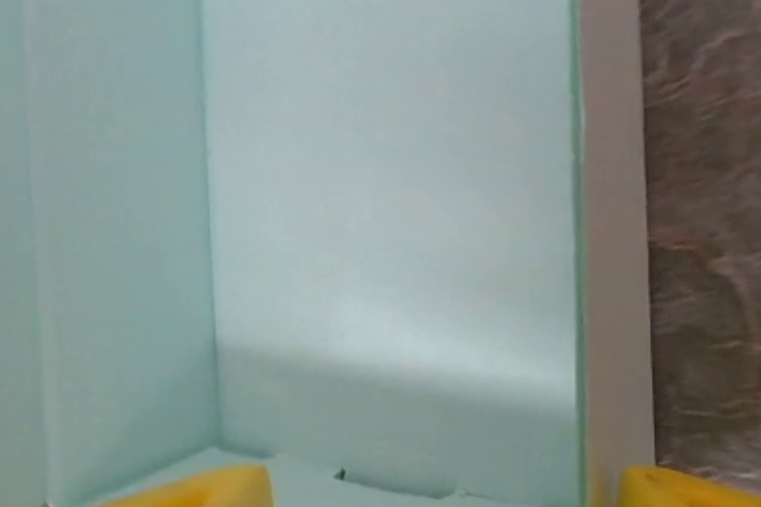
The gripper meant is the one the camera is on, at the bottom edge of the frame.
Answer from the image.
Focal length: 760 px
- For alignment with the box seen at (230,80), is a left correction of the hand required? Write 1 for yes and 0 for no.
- 1
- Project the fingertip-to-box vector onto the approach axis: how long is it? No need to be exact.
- Roughly 91 millimeters ahead of the tips.
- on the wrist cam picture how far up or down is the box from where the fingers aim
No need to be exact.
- It's 27 millimeters up.
